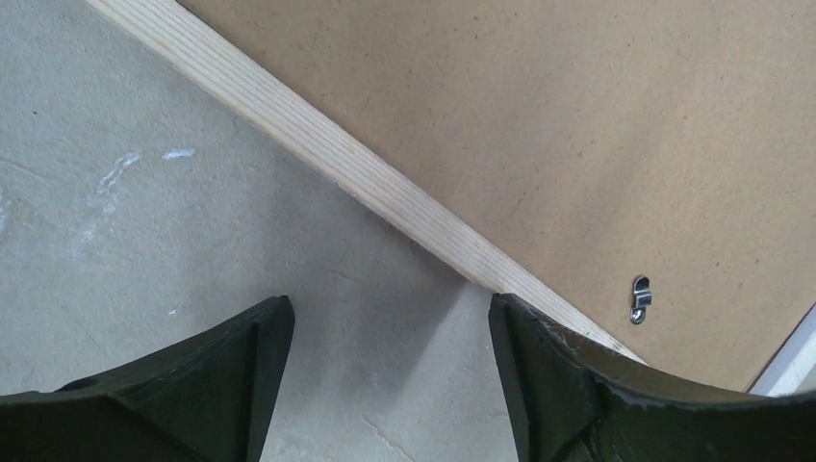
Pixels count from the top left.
<question>Going 4 cm along the direction the fingers point: short of the small metal clip still? (yes/no)</question>
<answer>No.</answer>
<question>please estimate depth for the brown backing board seen at (599, 122)
Answer in a sentence.</question>
<answer>The camera's distance to the brown backing board seen at (599, 122) comes out to 15.6 cm.</answer>
<question>How far left or right of the fingertips is the small metal clip? Answer in a sentence.</question>
<answer>With respect to the gripper tips, the lateral displacement of the small metal clip is 10.5 cm to the right.</answer>
<question>Is the brown backing board seen at (599, 122) left or right of the robot hand? Answer in a sentence.</question>
<answer>With respect to the fingers, the brown backing board seen at (599, 122) is located on the right.</answer>
